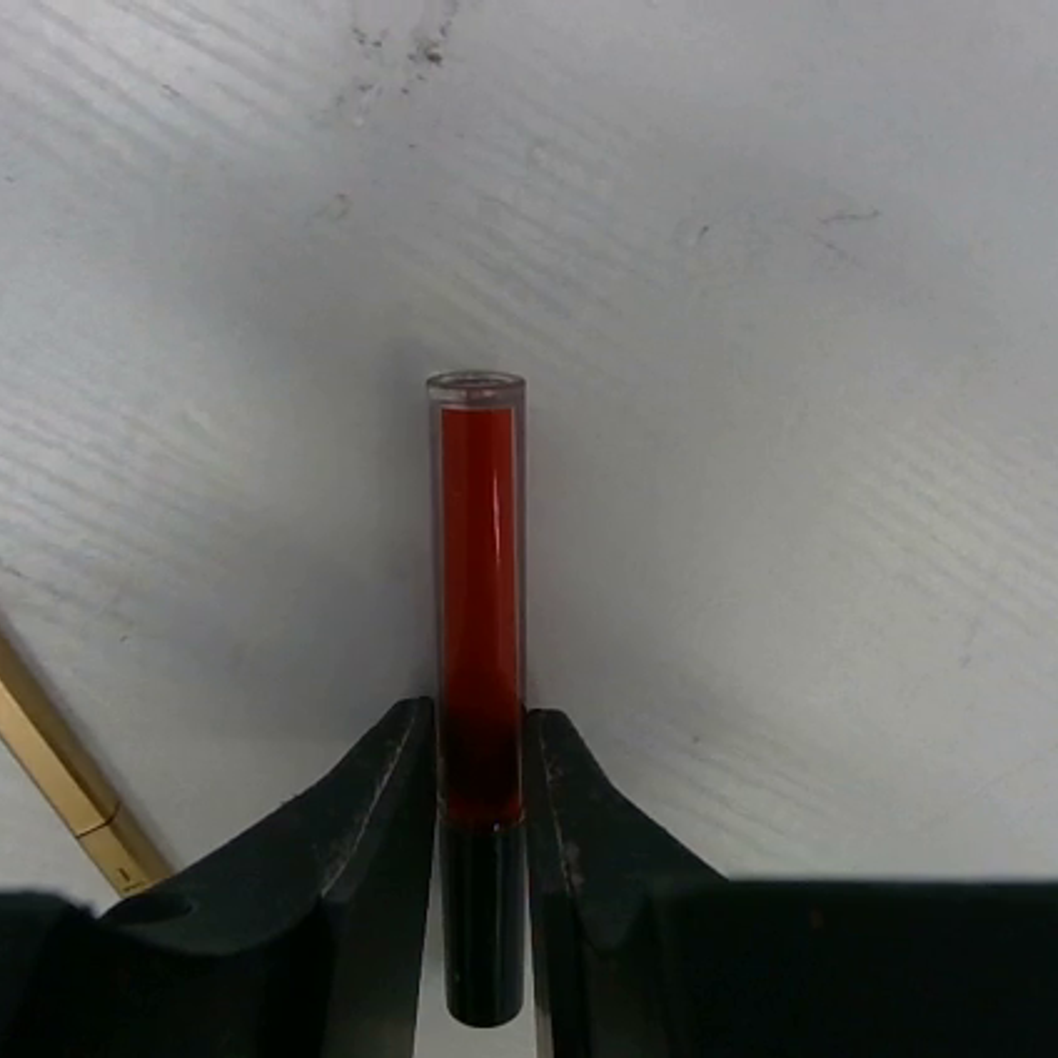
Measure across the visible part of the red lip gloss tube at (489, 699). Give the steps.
Actual size ≈ 1.1 cm
Edge pixels: (437, 700), (519, 699)
Size in the image = √((519 − 437)² + (700 − 699)²) = 82 px
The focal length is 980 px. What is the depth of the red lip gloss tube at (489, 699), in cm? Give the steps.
Depth = focal length × actual size / size in the image = 980 × 1.1 / 82 = 13.1 cm
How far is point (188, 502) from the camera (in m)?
0.130
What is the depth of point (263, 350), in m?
0.125
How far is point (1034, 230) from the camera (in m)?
0.137
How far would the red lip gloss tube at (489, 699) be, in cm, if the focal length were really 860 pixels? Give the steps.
Depth = focal length × actual size / size in the image = 860 × 1.1 / 82 = 11.5 cm
